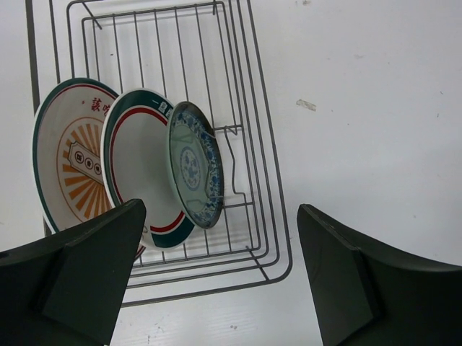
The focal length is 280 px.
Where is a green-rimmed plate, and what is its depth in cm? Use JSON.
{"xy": [133, 165], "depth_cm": 29.2}
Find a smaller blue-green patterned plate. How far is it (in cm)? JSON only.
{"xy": [196, 178], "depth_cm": 34.5}
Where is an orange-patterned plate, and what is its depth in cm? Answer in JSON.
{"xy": [71, 114], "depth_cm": 27.3}
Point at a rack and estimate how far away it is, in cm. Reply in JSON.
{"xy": [191, 52], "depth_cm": 43.0}
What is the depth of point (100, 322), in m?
0.10
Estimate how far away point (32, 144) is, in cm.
20.5
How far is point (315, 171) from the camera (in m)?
0.42
